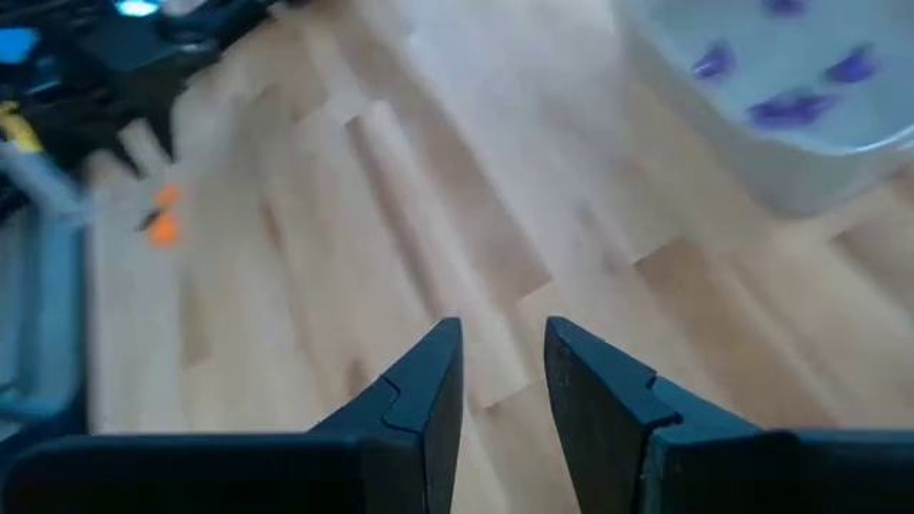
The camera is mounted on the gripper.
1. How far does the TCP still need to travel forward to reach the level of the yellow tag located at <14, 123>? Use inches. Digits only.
9.4
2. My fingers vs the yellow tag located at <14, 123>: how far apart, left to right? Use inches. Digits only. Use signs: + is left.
12.9
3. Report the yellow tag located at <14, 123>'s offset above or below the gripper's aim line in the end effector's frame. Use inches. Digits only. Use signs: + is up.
1.2
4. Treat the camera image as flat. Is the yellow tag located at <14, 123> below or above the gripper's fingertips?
above
